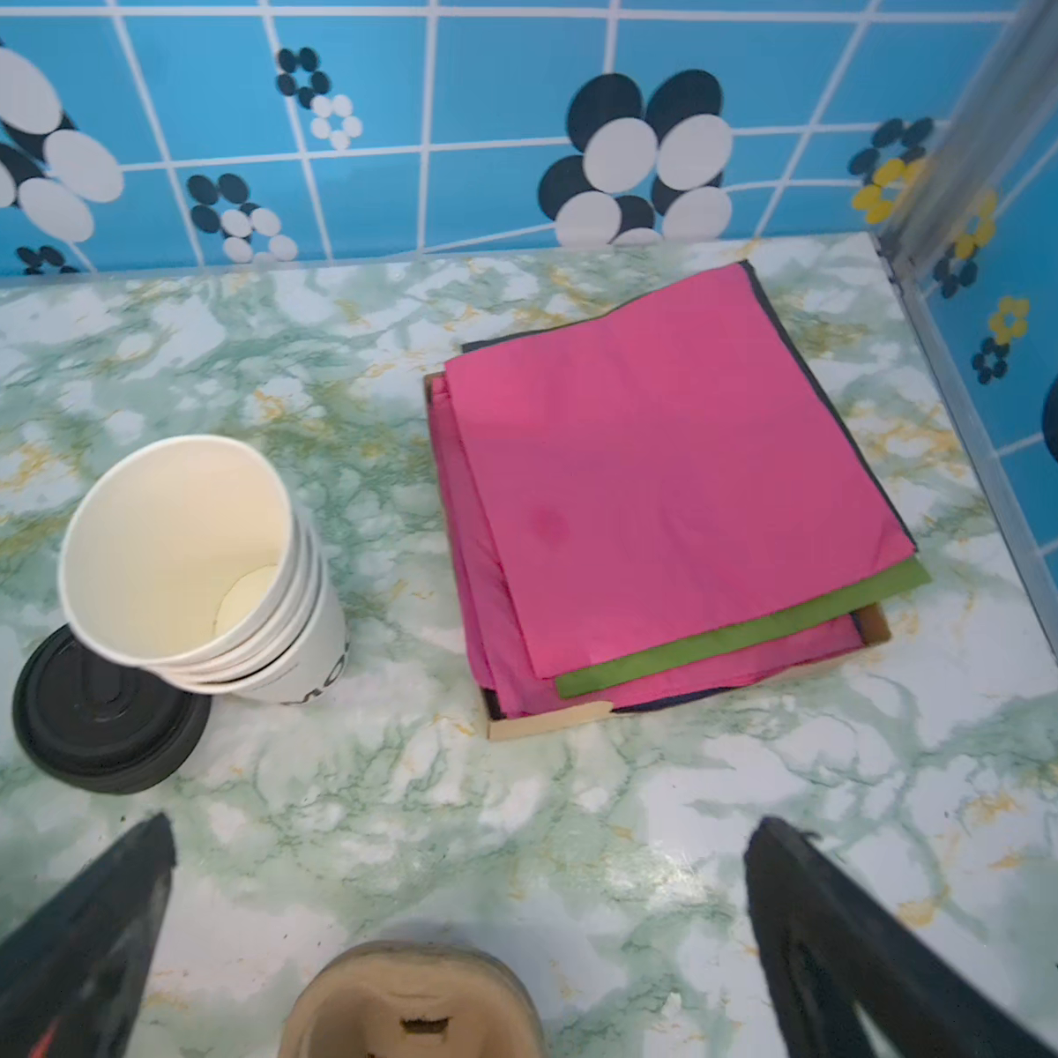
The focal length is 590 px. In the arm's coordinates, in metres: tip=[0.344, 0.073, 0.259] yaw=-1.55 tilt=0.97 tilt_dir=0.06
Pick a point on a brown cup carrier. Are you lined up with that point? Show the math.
Brown cup carrier: pixel (399, 1001)
Going straight down, the gripper lands at: (472, 854)
Offset right in the image ≈ -0.029 m
Offset up in the image ≈ -0.047 m
Image right, in the arm's axes = (cos(yaw), sin(yaw)) = (cos(-1.55), sin(-1.55)) = (0.021, -1.000)
Image up, in the arm's axes = (-sin(yaw), cos(yaw)) = (1.000, 0.021)
Move = offset right * image right + offset up * image up = -0.029 * (0.021, -1.000) + (-0.047) * (1.000, 0.021) = (-0.048, 0.028) m
Target = tip + move = (0.344, 0.073) + (-0.048, 0.028) = (0.296, 0.101) m
Distance to move = sqrt((-0.048)^2 + 0.028^2) = 0.056 m
Lined up (within 0.02 m)? 0.056 >= 0.02, so no
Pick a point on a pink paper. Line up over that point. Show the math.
Pink paper: pixel (681, 494)
Going straight down, the gripper lands at: (472, 854)
Offset right in the image ≈ 0.124 m
Offset up in the image ≈ 0.170 m
Image right, in the arm's axes = (cos(yaw), sin(yaw)) = (cos(-1.55), sin(-1.55)) = (0.021, -1.000)
Image up, in the arm's axes = (-sin(yaw), cos(yaw)) = (1.000, 0.021)
Move = offset right * image right + offset up * image up = 0.124 * (0.021, -1.000) + 0.170 * (1.000, 0.021) = (0.173, -0.120) m
Target = tip + move = (0.344, 0.073) + (0.173, -0.120) = (0.517, -0.047) m
Distance to move = sqrt(0.173^2 + (-0.120)^2) = 0.211 m
Lined up already (within 0.02 m)? 0.211 >= 0.02, so no
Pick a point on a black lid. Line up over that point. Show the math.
Black lid: pixel (105, 725)
Going straight down, the gripper lands at: (472, 854)
Offset right in the image ≈ -0.185 m
Offset up in the image ≈ 0.055 m
Image right, in the arm's axes = (cos(yaw), sin(yaw)) = (cos(-1.55), sin(-1.55)) = (0.021, -1.000)
Image up, in the arm's axes = (-sin(yaw), cos(yaw)) = (1.000, 0.021)
Move = offset right * image right + offset up * image up = -0.185 * (0.021, -1.000) + 0.055 * (1.000, 0.021) = (0.051, 0.186) m
Target = tip + move = (0.344, 0.073) + (0.051, 0.186) = (0.395, 0.259) m
Distance to move = sqrt(0.051^2 + 0.186^2) = 0.193 m
Lined up already (within 0.02 m)? 0.193 >= 0.02, so no
